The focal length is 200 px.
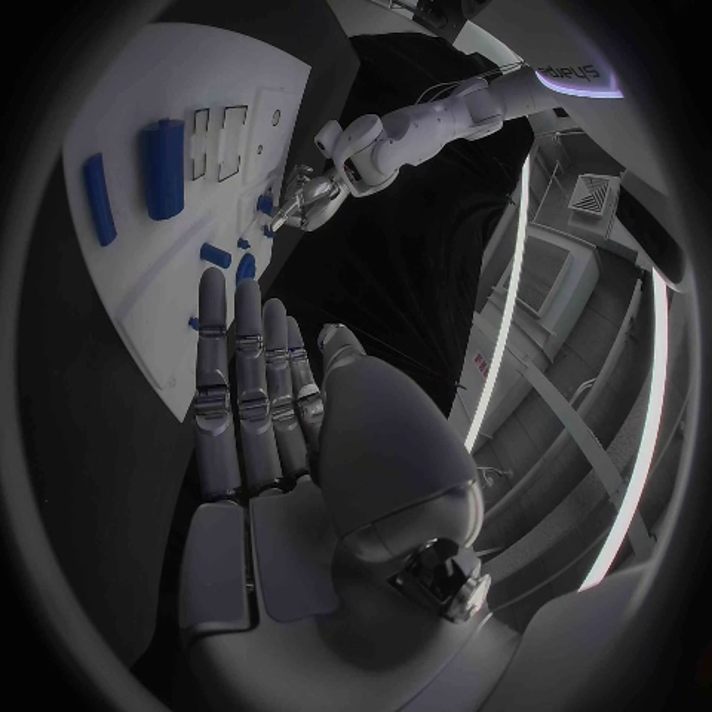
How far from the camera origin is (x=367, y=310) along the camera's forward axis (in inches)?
41.07

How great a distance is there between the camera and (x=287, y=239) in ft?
1.864

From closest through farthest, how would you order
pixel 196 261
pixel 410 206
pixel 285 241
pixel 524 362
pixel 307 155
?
1. pixel 196 261
2. pixel 307 155
3. pixel 285 241
4. pixel 410 206
5. pixel 524 362

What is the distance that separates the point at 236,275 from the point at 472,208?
1.337 metres

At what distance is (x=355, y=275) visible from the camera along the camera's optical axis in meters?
0.992

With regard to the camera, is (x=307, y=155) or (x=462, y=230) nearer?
(x=307, y=155)

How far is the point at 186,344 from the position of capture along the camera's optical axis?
20.9 centimetres

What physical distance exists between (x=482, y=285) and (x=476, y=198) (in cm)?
189.2

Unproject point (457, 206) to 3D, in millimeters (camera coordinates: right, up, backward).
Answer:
(642, 713, -973)

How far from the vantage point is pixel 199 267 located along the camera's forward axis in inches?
7.28

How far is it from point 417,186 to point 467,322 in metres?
0.769

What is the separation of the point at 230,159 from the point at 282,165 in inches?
6.66

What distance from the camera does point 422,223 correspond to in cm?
97.1

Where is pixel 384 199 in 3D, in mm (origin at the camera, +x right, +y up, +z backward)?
(179, 645, -907)

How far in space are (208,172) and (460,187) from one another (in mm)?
1320

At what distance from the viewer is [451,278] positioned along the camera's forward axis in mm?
1096

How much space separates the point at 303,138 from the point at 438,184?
93.4 centimetres

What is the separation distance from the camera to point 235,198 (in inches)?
8.31

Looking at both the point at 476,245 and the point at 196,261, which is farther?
the point at 476,245

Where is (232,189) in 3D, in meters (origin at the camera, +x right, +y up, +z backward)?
(-0.150, 0.170, -0.195)

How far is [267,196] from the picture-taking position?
286mm

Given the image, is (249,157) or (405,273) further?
(405,273)

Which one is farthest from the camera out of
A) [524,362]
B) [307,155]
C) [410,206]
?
[524,362]
